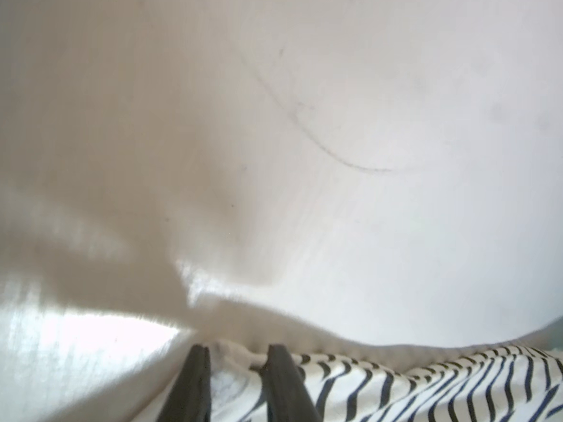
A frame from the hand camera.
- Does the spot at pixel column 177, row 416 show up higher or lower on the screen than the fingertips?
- lower
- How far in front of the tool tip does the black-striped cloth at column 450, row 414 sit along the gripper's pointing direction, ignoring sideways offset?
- about 2.7 inches
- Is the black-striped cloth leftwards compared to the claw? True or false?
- false
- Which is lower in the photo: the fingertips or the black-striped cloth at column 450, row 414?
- the black-striped cloth at column 450, row 414
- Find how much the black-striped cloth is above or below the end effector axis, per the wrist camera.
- down by 5.8 inches
